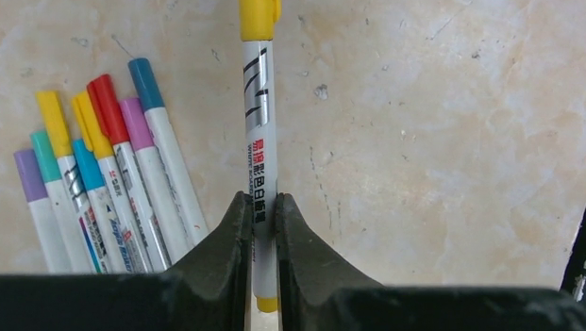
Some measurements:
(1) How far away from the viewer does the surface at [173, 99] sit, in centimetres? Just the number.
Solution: 23.5
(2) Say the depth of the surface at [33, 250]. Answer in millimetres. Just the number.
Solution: 239
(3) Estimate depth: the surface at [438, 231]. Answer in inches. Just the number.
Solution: 9.6
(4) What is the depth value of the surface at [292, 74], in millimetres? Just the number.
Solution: 235
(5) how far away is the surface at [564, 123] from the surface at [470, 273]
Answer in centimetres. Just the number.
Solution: 10.2
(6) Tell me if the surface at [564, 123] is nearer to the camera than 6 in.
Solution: no
